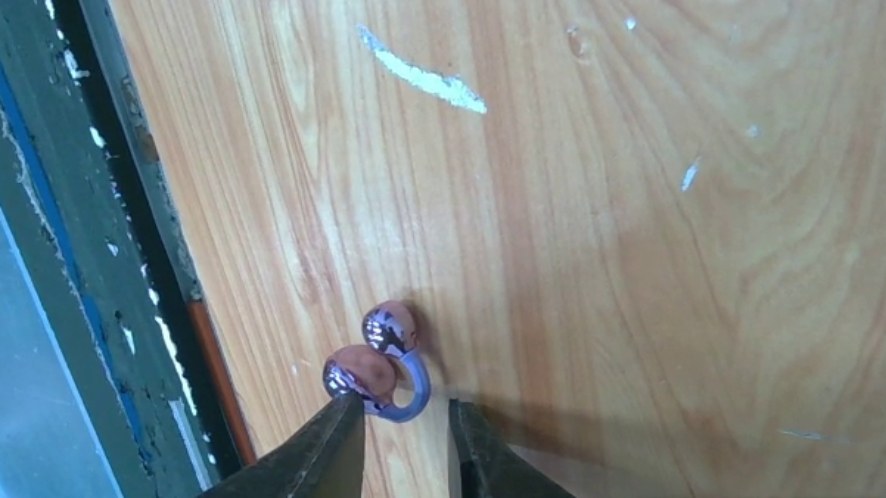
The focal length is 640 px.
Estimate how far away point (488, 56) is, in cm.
11.3
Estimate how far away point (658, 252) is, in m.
0.106
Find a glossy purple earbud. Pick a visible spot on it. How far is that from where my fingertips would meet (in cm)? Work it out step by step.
Where the fingertips would meet: at (404, 412), depth ≈ 14.9 cm
Glossy purple earbud: at (360, 369), depth ≈ 15.1 cm
Forward = object depth - fingertip depth = 15.1 - 14.9 = 0.2 cm
Right of the fingertips ≈ -1.1 cm
Down from the fingertips ≈ -1.0 cm
Total distance = √(forward² + right² + down²) = √(0.2² + (-1.1)² + (-1.0)²) = 1.5 cm
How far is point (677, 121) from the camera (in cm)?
9.7
